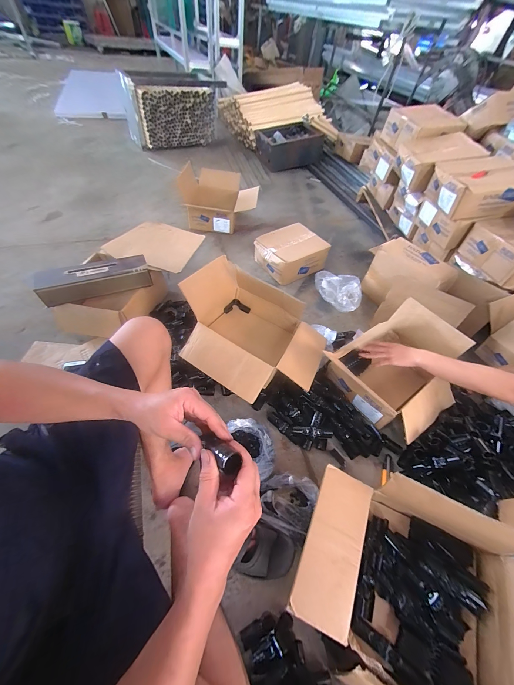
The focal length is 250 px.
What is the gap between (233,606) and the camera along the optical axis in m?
0.580

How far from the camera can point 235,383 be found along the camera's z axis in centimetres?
79.7

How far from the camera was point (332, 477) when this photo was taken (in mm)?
627

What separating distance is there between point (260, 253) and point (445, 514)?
120.9 centimetres

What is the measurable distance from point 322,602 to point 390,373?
29.26 inches

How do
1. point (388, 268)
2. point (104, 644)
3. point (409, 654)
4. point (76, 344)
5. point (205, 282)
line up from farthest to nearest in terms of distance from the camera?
1. point (388, 268)
2. point (76, 344)
3. point (205, 282)
4. point (409, 654)
5. point (104, 644)

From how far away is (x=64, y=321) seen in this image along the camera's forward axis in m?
1.016

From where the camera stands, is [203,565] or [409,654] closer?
[203,565]

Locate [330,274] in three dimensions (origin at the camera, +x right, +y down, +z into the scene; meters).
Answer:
(0.368, -0.341, 1.239)

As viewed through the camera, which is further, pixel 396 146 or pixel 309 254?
pixel 396 146

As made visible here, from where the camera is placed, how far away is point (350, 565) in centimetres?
53.9

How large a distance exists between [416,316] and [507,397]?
1.238ft

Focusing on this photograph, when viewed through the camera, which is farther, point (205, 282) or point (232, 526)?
point (205, 282)

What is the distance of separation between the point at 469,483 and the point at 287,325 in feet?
2.406

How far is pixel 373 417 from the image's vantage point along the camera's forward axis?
834mm

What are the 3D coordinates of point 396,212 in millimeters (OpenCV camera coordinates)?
(858, -802, 1522)

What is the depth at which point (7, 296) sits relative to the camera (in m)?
1.204

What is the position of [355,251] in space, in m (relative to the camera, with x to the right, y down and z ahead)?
(0.592, -0.549, 1.487)

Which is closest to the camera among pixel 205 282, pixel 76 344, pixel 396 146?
pixel 205 282

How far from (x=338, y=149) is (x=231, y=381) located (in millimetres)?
2512

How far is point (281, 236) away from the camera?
4.304 ft

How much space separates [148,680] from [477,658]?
69.9 cm

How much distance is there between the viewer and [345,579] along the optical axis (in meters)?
0.520
